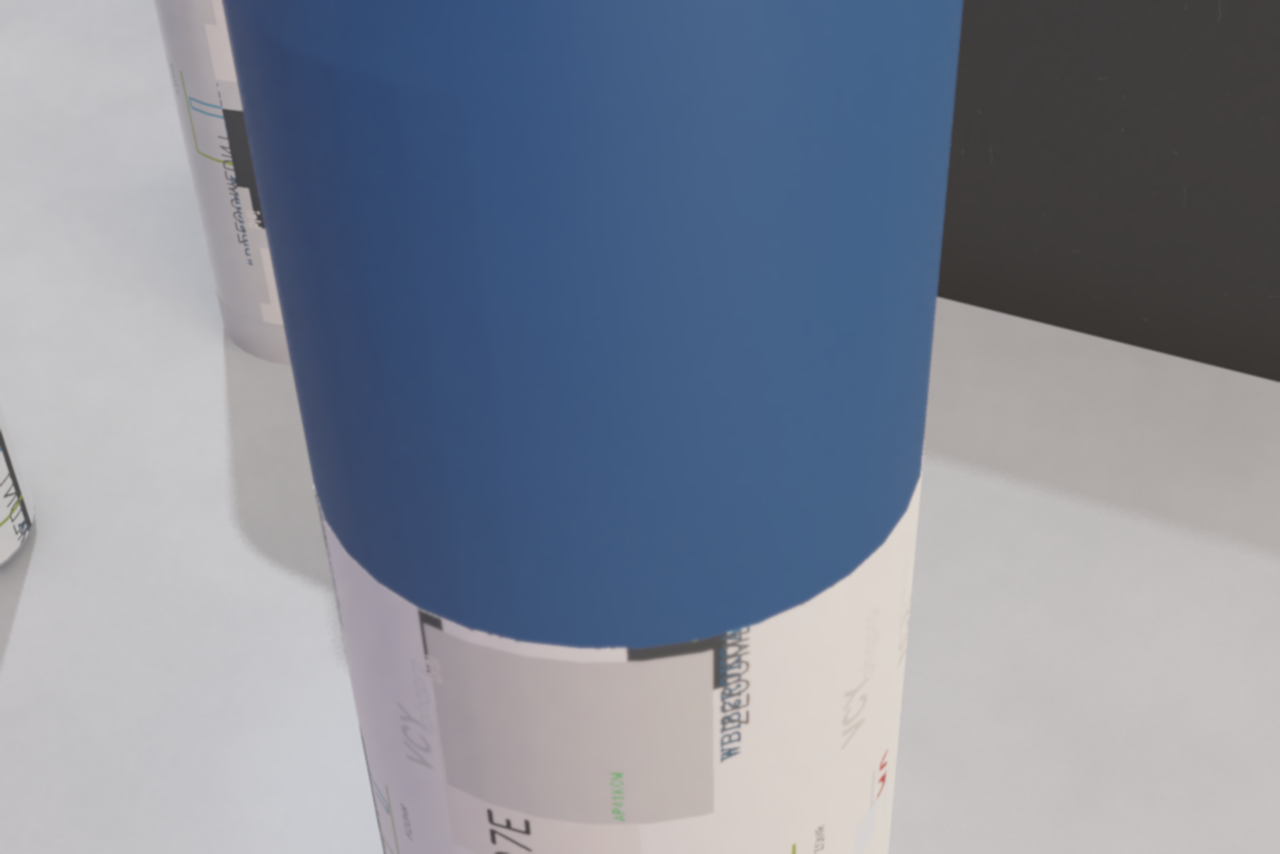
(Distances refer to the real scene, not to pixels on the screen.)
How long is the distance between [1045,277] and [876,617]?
30.8 centimetres

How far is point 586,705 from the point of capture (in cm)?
23.0

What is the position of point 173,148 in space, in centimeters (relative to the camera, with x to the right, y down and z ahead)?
(-16.9, -10.1, 64.2)

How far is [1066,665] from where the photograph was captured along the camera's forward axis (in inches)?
16.92

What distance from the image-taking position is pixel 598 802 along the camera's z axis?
0.794ft

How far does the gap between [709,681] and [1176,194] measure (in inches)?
12.46

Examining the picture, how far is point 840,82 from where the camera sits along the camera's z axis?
0.184 m

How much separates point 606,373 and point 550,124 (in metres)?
0.031

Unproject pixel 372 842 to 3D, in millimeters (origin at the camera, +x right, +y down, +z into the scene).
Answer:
(-59, 92, 394)

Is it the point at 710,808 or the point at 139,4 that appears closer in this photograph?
the point at 710,808

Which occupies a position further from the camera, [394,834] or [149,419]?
[149,419]

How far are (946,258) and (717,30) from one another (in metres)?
0.378

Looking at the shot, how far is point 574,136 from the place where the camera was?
17.8 centimetres

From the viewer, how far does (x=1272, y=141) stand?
1.554 ft

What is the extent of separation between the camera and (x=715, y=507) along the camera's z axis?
0.693 feet

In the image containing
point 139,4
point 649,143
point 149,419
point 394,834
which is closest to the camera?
point 649,143

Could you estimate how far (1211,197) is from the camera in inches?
19.34

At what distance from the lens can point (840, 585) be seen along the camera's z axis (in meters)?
0.232

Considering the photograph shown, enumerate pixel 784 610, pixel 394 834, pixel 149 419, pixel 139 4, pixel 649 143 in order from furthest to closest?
pixel 139 4 > pixel 149 419 > pixel 394 834 > pixel 784 610 > pixel 649 143

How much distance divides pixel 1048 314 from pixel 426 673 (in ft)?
1.127

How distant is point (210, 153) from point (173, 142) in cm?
15.9

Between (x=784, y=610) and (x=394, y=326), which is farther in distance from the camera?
(x=784, y=610)

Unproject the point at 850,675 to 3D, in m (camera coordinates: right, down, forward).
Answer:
(0.029, 0.034, 0.246)
